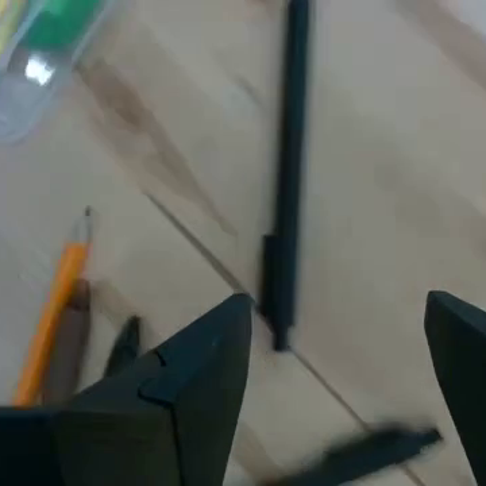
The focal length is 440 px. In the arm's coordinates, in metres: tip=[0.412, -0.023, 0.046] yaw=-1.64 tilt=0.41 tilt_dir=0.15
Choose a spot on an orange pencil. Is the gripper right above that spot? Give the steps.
Orange pencil: pixel (70, 265)
Spot straight below the gripper: (348, 297)
Gap right in the picture ≈ -0.105 m
Gap up in the picture ≈ 0.012 m
Picture right, in the arm's axes = (cos(yaw), sin(yaw)) = (cos(-1.64), sin(-1.64)) = (-0.069, -0.998)
Picture up, in the arm's axes = (-sin(yaw), cos(yaw)) = (0.998, -0.069)
Move = gap right * picture right + gap up * picture up = -0.105 * (-0.069, -0.998) + 0.012 * (0.998, -0.069) = (0.019, 0.104) m
Goal = tip + move = (0.412, -0.023) + (0.019, 0.104) = (0.431, 0.081) m
Distance to move = sqrt(0.019^2 + 0.104^2) = 0.106 m
Lined up (within 0.02 m)? 0.106 >= 0.02, so no
